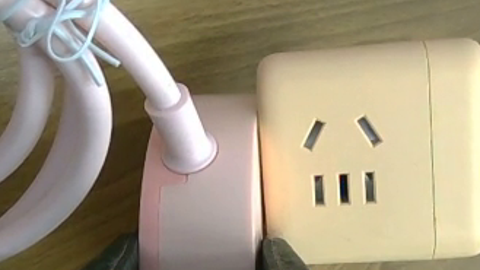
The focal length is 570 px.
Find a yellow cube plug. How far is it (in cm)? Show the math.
Location: (368, 153)
Edge pixels: (370, 44), (380, 261)
Size in the image = √((380 - 370)² + (261 - 44)²) = 217 px
Physical size ≈ 5.6 cm
Depth = focal length × physical size / size in the image = 570 × 5.6 / 217 = 14.7 cm
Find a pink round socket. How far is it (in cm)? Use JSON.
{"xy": [200, 212], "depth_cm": 13.6}
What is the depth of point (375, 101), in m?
0.14
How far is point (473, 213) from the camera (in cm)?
14.2
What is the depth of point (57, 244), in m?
0.18
